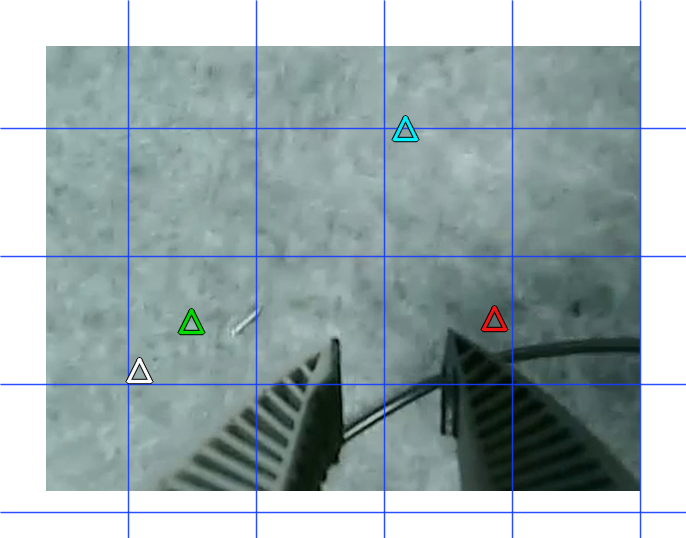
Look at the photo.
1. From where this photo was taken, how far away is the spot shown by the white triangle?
18.8 cm
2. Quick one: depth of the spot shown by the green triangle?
18.8 cm
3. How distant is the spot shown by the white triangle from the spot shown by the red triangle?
9.4 cm
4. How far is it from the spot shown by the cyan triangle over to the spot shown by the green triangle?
7.7 cm
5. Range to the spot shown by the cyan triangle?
18.7 cm
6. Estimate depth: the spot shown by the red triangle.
17.6 cm
